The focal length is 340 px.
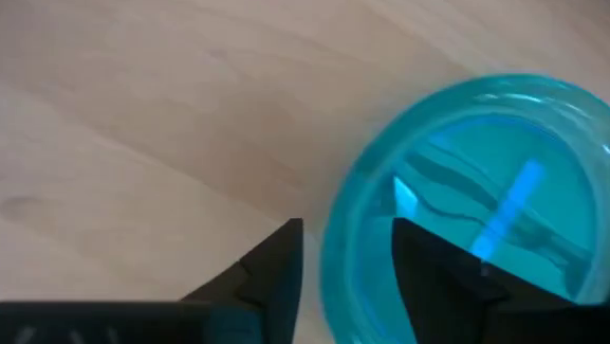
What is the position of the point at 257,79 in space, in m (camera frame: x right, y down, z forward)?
(-0.019, -0.037, 0.137)

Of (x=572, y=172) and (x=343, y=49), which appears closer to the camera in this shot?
(x=343, y=49)

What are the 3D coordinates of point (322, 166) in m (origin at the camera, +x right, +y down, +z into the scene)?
(0.008, -0.002, 0.146)

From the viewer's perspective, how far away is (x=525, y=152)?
0.508 feet

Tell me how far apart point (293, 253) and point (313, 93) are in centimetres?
7.8

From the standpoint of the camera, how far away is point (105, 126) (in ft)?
0.440

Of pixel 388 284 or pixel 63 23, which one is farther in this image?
pixel 388 284

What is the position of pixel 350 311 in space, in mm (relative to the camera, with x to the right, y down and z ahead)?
(21, 66, 159)

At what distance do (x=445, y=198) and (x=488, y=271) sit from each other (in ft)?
0.294

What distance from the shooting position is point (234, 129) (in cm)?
13.9

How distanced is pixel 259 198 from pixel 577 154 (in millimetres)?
151

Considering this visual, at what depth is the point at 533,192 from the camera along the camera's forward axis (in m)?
0.158

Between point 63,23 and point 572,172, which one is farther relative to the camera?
point 572,172

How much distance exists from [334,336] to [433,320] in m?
0.095

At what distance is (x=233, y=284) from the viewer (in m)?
0.064

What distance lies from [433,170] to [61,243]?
160 millimetres

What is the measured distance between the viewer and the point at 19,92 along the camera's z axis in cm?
12.9

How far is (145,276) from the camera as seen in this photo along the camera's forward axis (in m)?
0.145

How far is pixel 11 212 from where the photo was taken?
135 mm

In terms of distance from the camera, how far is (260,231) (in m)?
0.148

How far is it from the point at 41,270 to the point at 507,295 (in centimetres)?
16.6
